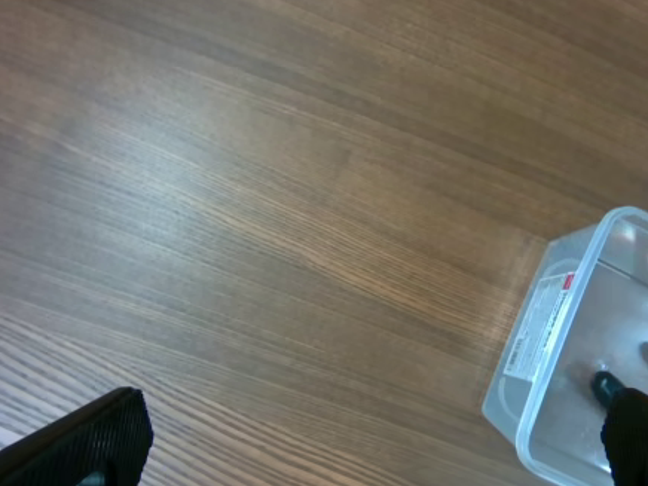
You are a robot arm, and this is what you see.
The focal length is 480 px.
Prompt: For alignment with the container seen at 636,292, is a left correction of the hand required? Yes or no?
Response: No.

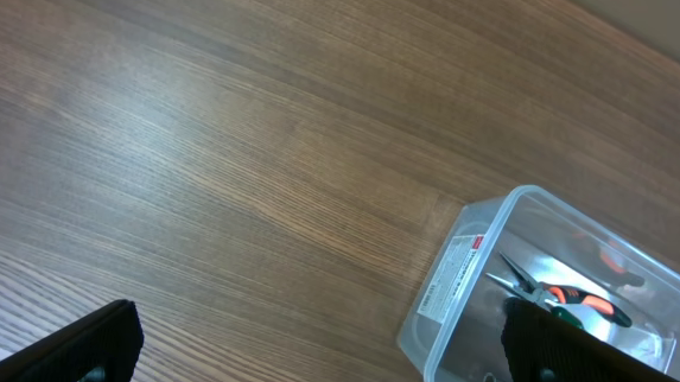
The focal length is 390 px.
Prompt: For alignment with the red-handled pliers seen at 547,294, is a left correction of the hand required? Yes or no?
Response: No.

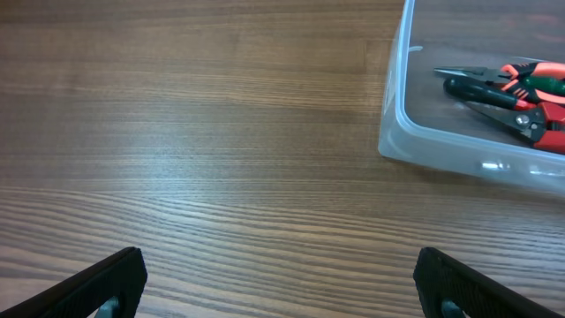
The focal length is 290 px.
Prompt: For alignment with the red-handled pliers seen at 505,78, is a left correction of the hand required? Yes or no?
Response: No.

